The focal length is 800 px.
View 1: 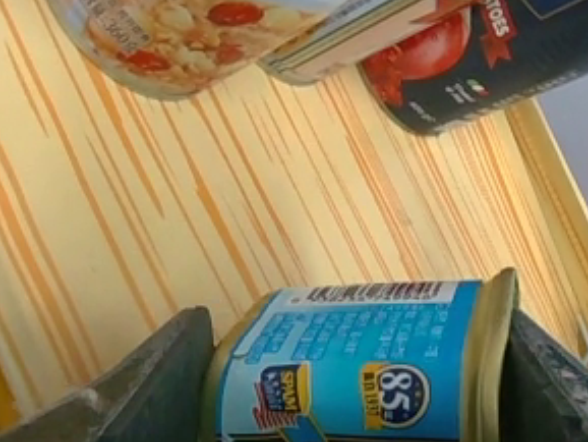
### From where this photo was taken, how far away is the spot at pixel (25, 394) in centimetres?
15.3

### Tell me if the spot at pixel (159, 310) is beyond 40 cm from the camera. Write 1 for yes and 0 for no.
0

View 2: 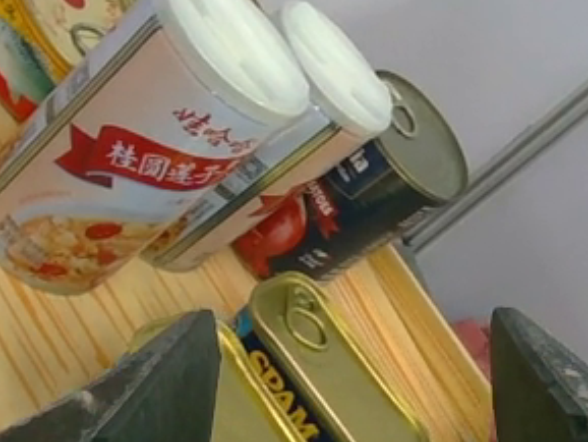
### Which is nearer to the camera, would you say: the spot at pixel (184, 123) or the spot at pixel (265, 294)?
spot at pixel (184, 123)

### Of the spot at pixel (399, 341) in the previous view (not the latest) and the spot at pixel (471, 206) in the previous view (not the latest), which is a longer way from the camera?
spot at pixel (471, 206) in the previous view (not the latest)

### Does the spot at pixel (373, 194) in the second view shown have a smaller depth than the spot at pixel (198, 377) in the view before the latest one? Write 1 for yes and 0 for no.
0

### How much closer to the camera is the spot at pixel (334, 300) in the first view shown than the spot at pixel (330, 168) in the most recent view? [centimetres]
20.1

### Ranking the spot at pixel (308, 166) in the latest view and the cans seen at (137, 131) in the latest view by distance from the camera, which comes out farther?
spot at pixel (308, 166) in the latest view

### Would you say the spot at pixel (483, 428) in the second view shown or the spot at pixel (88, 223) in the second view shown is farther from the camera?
spot at pixel (483, 428) in the second view shown

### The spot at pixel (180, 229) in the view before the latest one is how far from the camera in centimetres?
20.6

